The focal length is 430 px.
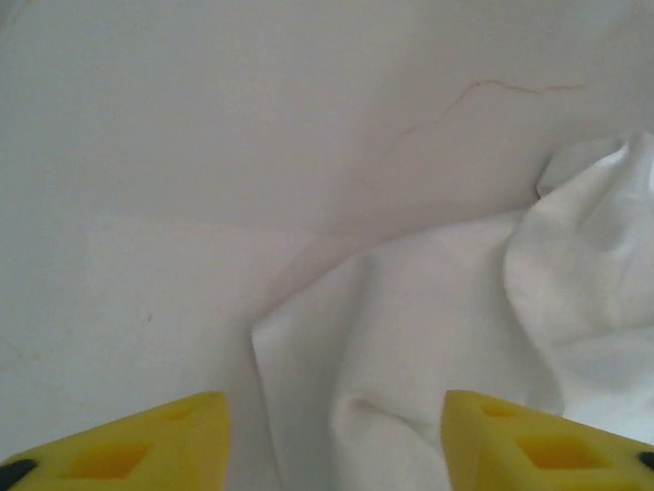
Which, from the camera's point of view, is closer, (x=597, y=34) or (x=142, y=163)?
(x=142, y=163)

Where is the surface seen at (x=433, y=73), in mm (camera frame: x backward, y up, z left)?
(-228, 91, -56)

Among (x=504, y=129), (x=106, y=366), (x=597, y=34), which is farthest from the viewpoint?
(x=597, y=34)

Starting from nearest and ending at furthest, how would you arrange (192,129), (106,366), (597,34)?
1. (106,366)
2. (192,129)
3. (597,34)

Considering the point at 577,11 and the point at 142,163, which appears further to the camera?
the point at 577,11

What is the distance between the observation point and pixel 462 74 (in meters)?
0.231

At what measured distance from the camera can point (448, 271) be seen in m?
0.198

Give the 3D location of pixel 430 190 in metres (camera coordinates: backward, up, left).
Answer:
(-0.214, 0.027, -0.051)

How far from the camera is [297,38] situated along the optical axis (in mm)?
216

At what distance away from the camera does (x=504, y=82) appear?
0.236 meters

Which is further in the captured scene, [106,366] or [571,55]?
[571,55]

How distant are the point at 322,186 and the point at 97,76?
4.40 inches

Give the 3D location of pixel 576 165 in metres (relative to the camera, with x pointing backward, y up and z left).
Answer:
(-0.220, 0.041, -0.128)

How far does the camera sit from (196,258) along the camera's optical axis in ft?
0.609

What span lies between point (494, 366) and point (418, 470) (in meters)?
0.054

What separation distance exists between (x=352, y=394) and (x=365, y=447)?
0.021 metres

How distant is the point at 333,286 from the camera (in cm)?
19.5

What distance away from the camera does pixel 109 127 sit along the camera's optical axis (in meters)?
0.189

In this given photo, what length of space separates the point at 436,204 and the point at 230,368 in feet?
0.402

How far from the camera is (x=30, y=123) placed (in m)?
0.183

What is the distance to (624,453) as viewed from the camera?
63 mm

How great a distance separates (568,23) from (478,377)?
21.4cm

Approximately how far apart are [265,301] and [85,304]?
0.237 feet
